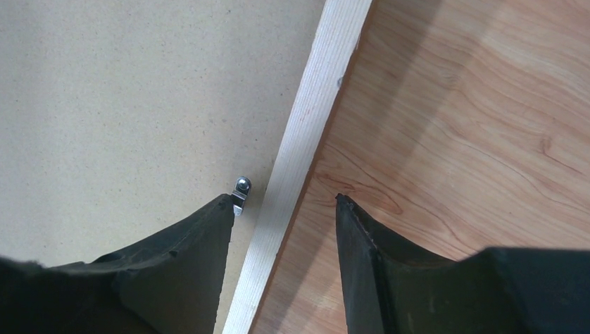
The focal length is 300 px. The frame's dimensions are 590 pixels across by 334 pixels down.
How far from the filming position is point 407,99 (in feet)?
0.530

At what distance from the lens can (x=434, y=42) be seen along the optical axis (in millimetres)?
152

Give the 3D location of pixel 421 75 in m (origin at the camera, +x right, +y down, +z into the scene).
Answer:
(0.066, -0.048, 0.157)

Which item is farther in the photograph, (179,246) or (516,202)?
(516,202)

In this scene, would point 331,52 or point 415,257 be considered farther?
point 331,52

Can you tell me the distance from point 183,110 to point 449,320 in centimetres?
14.3

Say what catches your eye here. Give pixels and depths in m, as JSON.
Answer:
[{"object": "clip", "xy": [240, 188], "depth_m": 0.159}]

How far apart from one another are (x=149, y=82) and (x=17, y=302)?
0.432ft

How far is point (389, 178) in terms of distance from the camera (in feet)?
0.571

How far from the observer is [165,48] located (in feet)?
0.467

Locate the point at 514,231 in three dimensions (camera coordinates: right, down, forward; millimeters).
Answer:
(119, 35, 163)

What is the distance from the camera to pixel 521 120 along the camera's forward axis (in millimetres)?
150

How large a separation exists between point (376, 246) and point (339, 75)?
0.061 metres

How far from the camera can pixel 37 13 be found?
5.98 inches

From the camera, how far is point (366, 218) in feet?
0.354

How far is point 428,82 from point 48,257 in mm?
280

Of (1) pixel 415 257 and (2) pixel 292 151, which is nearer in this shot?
(1) pixel 415 257

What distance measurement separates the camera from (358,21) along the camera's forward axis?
3.96 inches
